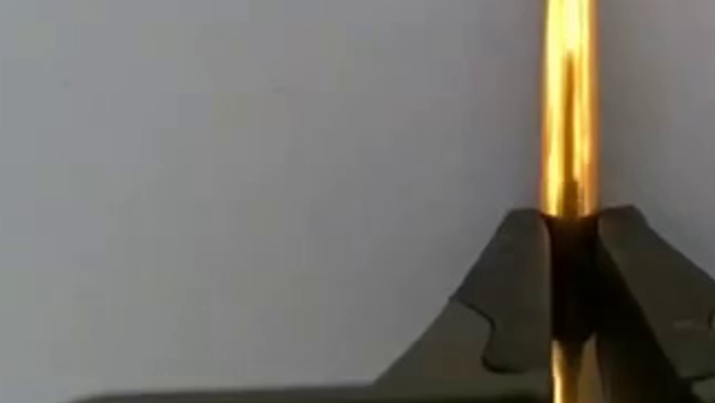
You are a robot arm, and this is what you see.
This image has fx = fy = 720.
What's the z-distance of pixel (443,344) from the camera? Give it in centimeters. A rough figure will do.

7 cm

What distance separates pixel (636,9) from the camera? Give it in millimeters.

95 mm

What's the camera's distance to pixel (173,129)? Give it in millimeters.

120 mm

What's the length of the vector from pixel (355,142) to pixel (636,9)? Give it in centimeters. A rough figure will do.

5 cm

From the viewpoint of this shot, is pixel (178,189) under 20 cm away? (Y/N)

Y

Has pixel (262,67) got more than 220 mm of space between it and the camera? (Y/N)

N

